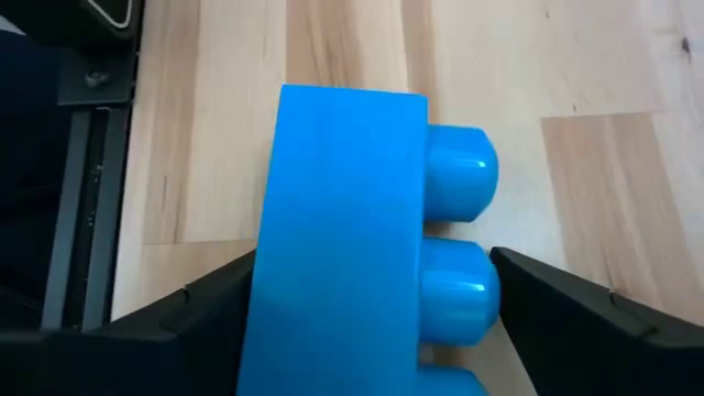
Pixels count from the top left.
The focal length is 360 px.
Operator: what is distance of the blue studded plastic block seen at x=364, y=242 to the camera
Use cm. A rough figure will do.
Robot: Approximately 8 centimetres.
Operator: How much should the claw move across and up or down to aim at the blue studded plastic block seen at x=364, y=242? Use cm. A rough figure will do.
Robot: The move is 1 centimetre left and 2 centimetres up.
